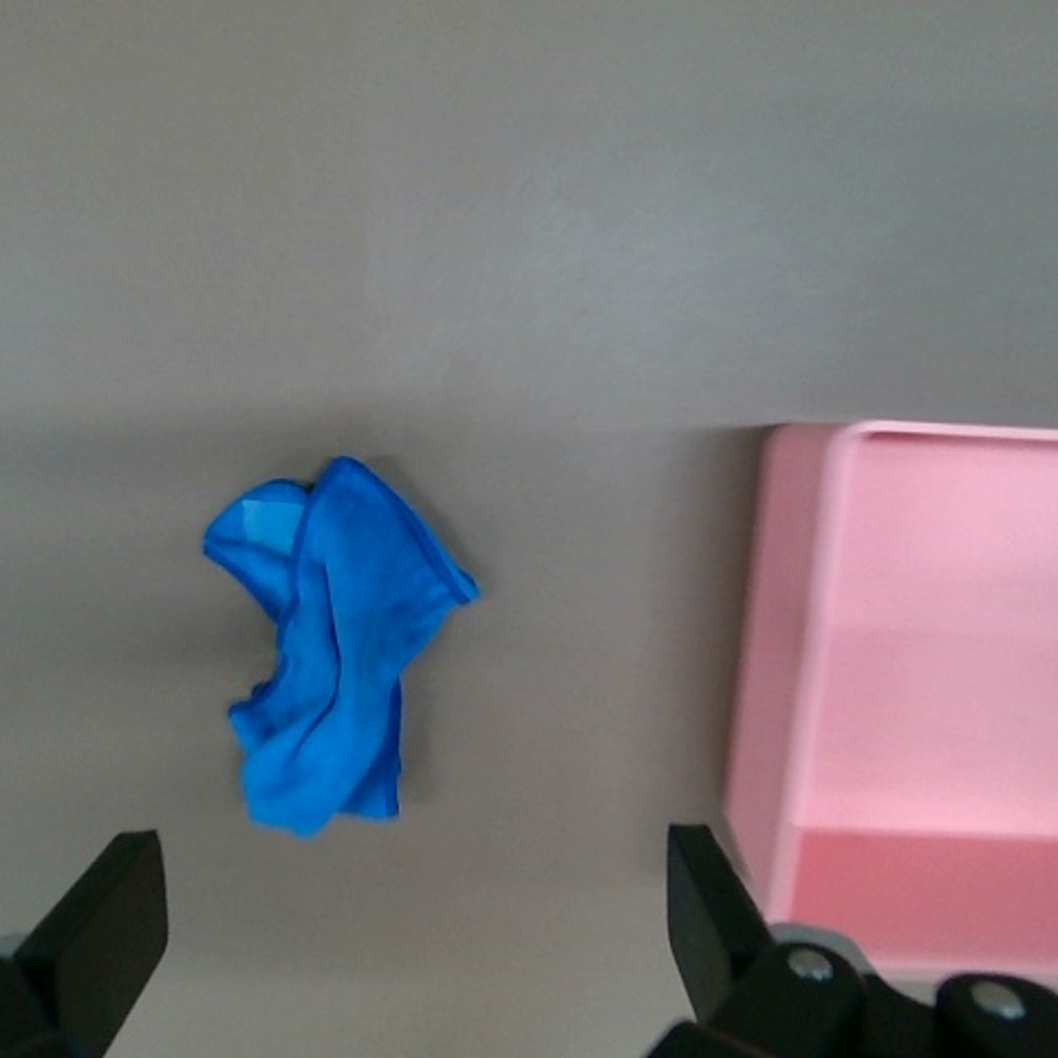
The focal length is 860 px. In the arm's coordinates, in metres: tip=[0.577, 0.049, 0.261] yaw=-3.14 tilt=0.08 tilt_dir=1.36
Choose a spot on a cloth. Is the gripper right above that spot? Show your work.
Cloth: pixel (342, 563)
Spot straight below the gripper: (454, 551)
Offset right in the picture: about -0.051 m
Offset up in the picture: about -0.001 m
Picture right, in the arm's axes = (cos(yaw), sin(yaw)) = (cos(-3.14), sin(-3.14)) = (-1.000, -0.002)
Picture up, in the arm's axes = (-sin(yaw), cos(yaw)) = (0.002, -1.000)
Move = offset right * picture right + offset up * picture up = -0.051 * (-1.000, -0.002) + (-0.001) * (0.002, -1.000) = (0.051, 0.001) m
Target = tip + move = (0.577, 0.049) + (0.051, 0.001) = (0.628, 0.050) m
Distance to move = sqrt(0.051^2 + 0.001^2) = 0.051 m
Lined up (within 0.02 m)? 0.051 >= 0.02, so no
